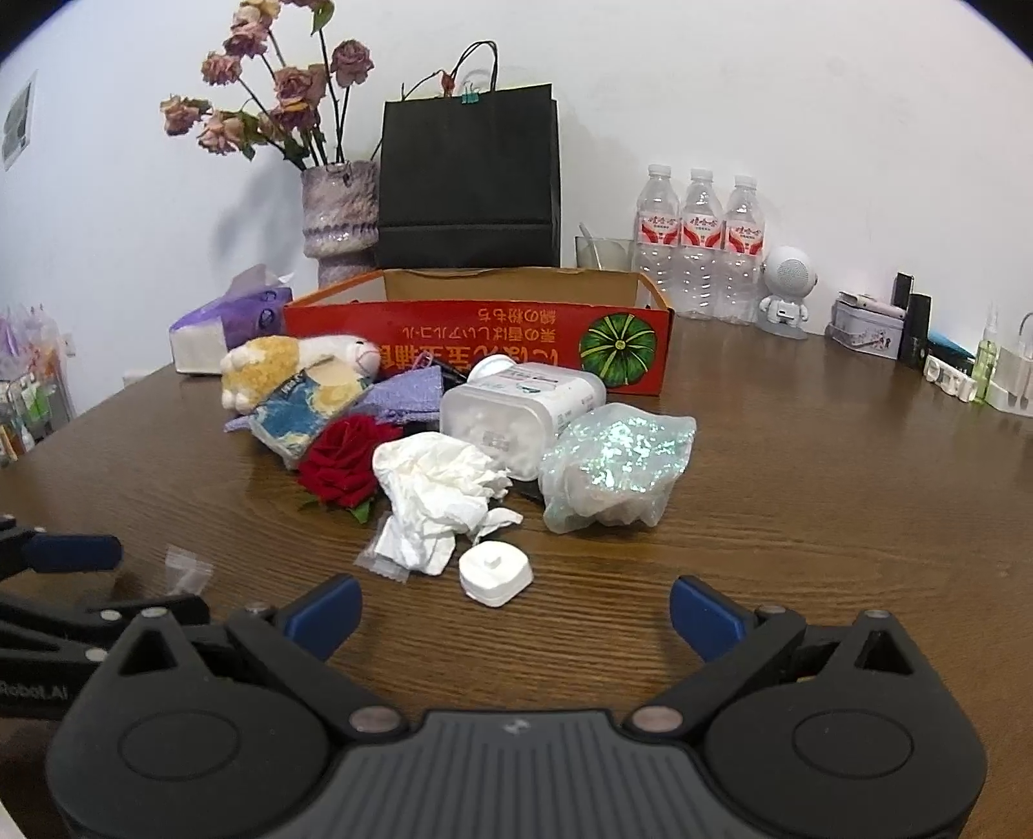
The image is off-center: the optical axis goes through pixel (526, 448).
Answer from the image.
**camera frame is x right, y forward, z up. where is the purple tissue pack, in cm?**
-29.5, 44.8, 17.0

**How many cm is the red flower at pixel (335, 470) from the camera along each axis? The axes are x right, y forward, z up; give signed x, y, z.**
-9.0, 22.4, -0.2

